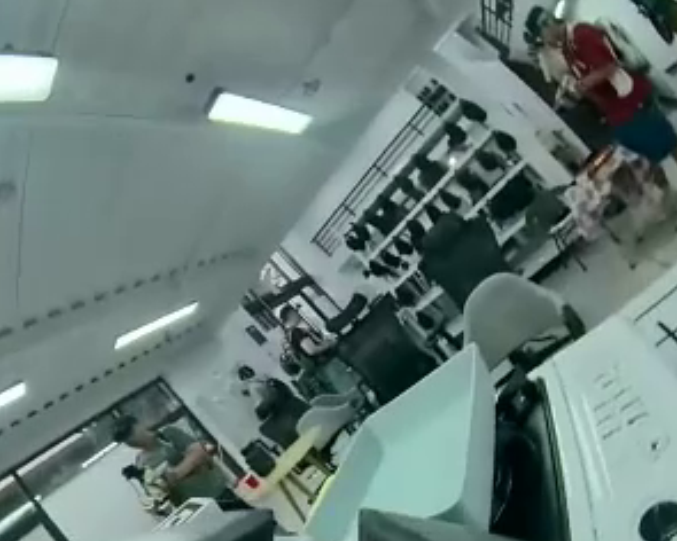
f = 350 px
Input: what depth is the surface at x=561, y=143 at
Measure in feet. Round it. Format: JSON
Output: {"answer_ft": 13}
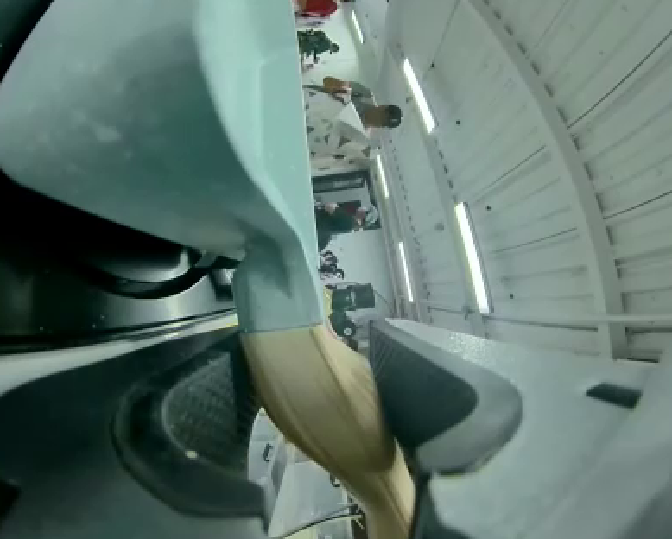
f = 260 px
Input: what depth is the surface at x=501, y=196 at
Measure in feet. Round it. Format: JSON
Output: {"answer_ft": 8}
